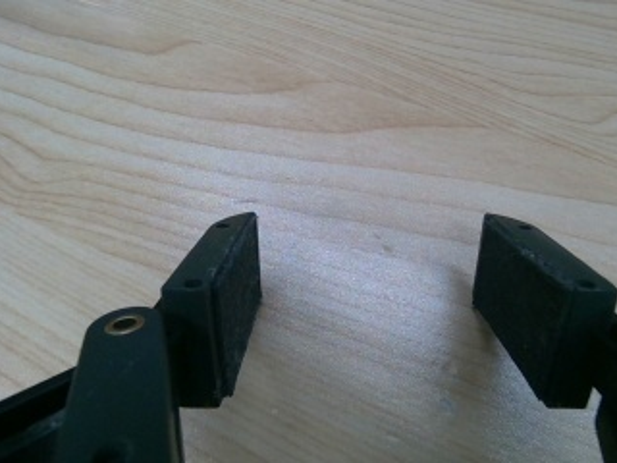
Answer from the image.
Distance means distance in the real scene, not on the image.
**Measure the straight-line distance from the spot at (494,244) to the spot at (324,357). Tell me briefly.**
It comes to 4.8 centimeters.

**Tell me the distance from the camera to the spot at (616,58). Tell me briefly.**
I'd estimate 14.8 centimeters.

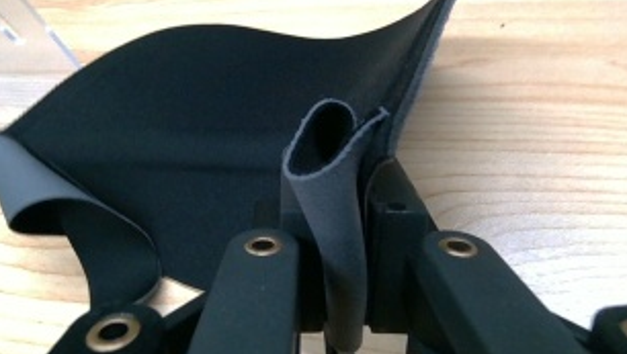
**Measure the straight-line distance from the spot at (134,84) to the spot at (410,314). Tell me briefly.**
It comes to 18.3 centimeters.

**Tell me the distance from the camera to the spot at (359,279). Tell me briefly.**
I'd estimate 7.9 centimeters.

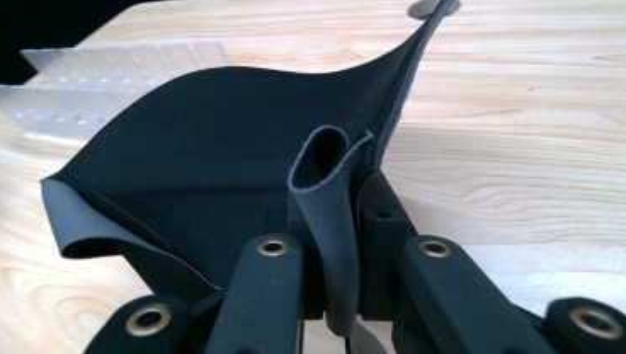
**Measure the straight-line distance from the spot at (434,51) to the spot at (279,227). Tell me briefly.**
It comes to 28.6 centimeters.

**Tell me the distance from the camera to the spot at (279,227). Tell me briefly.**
I'd estimate 8.8 centimeters.

